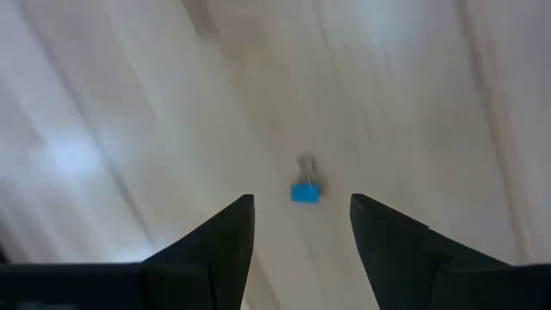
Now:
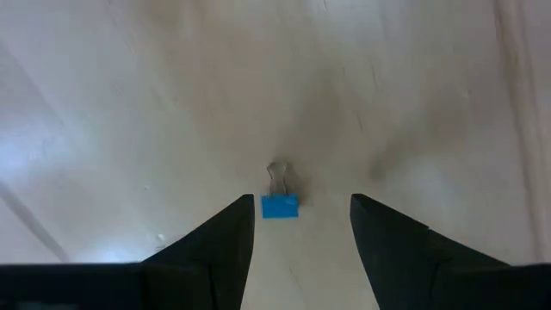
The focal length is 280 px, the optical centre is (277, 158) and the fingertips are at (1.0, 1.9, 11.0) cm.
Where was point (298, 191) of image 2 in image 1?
[319, 182]
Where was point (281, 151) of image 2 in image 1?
[307, 149]
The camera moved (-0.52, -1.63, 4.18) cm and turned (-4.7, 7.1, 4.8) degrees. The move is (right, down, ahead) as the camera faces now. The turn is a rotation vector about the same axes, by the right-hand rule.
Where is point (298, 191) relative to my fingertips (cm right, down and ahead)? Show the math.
Same point in image 1: (319, 182)
Lens distortion: small
Without the rotation = (319, 182) rotated by (4.7, -7.1, -4.8) degrees = (285, 157)
Disparity in y = 157 - 191 = -34 px
Pixels from centre = 157 - 158 = -1 px
Depth = (focal length * move down - pixels from centre * move ahead) / disparity = (280 * (-1.63) - (-1) * 4.18) / (-34) = (-456.4 - (-4.18)) / (-34) = -452.22 / (-34) = 13.3 cm
Right of the camera = (x - centre x) * depth / focal length = (298 - 277) * 13.3 / 280 = 1.0 cm
Down from the camera = (y - centre y) * depth / focal length = (191 - 158) * 13.3 / 280 = 1.6 cm
From the fingertips = (right, down, depth) - fingertips = (1.0, 1.6, 13.3) - (1.0, 1.9, 11.0) = (0.0, -0.3, 2.3) cm
Is that point where the fingertips would close? no
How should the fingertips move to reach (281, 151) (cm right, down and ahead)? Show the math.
Same point in image 1: (307, 149)
Lens distortion: small
Without the rotation = (307, 149) rotated by (4.7, -7.1, -4.8) degrees = (270, 125)
Disparity in y = 125 - 151 = -26 px
Pixels from centre = 125 - 158 = -33 px
Depth = (focal length * move down - pixels from centre * move ahead) / disparity = (280 * (-1.63) - (-33) * 4.18) / (-26) = (-456.4 - (-137.94)) / (-26) = -318.46 / (-26) = 12.2 cm
Right of the camera = (x - centre x) * depth / focal length = (281 - 277) * 12.2 / 280 = 0.2 cm
Down from the camera = (y - centre y) * depth / focal length = (151 - 158) * 12.2 / 280 = -0.3 cm
From the fingertips = (right, down, depth) - fingertips = (0.2, -0.3, 12.2) - (1.0, 1.9, 11.0) = (-0.8, -2.2, 1.2) cm
Is that point where the fingertips would close? no
